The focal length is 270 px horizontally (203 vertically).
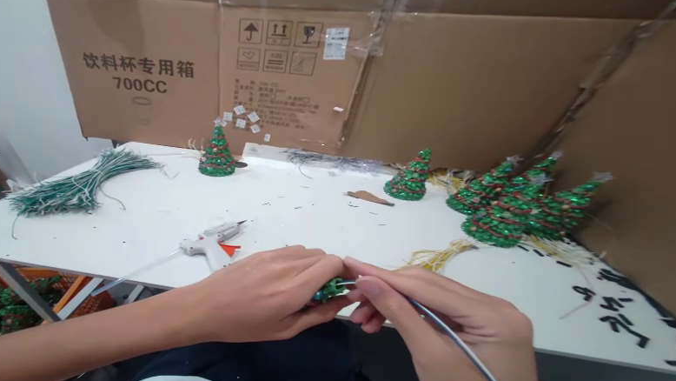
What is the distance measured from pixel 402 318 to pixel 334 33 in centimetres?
73.7

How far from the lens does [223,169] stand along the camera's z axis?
674mm

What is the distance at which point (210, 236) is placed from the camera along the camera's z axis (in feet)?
1.410

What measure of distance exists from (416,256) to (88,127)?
1060mm

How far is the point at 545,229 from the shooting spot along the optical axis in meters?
0.714

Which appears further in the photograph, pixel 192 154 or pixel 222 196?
pixel 192 154

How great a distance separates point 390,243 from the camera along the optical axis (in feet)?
1.854

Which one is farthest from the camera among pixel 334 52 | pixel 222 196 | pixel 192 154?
pixel 192 154

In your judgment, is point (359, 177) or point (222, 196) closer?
point (222, 196)

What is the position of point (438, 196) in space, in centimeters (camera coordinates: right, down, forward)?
(25.8, 1.9, 82.8)

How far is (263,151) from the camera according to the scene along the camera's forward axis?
88.8 centimetres

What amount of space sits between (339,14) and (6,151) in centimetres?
191.3

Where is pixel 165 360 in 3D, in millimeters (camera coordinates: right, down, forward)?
(-266, 355, 375)

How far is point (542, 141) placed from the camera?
83.7 centimetres

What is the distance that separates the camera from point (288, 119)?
755 millimetres

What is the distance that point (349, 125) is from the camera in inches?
30.60

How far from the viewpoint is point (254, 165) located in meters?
0.778

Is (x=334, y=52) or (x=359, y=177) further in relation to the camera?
(x=359, y=177)

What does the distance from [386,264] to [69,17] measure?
108.4 centimetres

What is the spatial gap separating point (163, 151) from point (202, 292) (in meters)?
0.723

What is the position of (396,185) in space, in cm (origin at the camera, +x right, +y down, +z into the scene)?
(14.0, -1.7, 76.9)

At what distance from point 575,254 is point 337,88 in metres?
0.688

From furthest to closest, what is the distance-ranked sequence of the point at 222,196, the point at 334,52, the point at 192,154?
the point at 192,154 > the point at 334,52 > the point at 222,196
